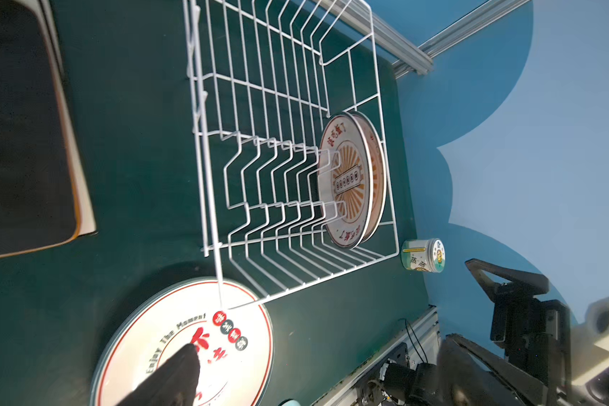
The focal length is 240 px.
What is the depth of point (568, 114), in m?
0.528
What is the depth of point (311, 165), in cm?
42.3
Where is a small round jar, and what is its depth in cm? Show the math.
Location: (422, 255)
Edges: (401, 255), (445, 255)
Size in pixels = 445 − 401 = 44 px
Actual size ≈ 11.3 cm
Distance = focal length × actual size / size in pixels = 240 × 11.3 / 44 = 61.6 cm
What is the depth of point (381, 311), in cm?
58.4
